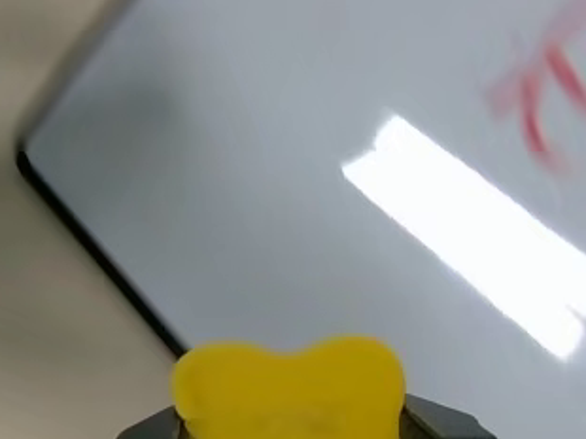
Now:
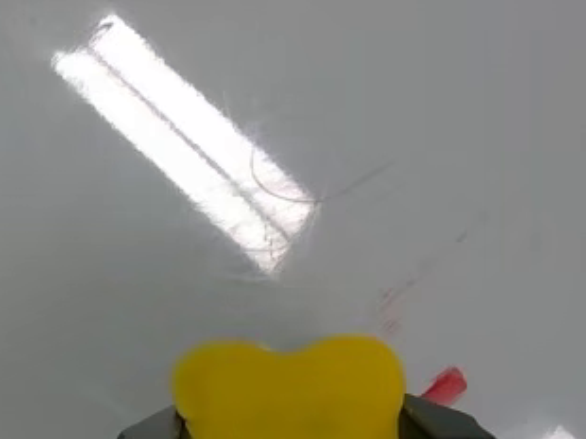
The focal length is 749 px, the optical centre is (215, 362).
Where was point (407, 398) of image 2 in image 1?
on the gripper
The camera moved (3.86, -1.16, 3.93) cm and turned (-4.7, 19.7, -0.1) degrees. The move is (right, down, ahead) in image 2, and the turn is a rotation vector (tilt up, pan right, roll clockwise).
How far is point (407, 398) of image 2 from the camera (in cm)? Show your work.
Same point in image 1: it moves with the camera, so can't triangulate
Estimated depth ≈ 9.3 cm
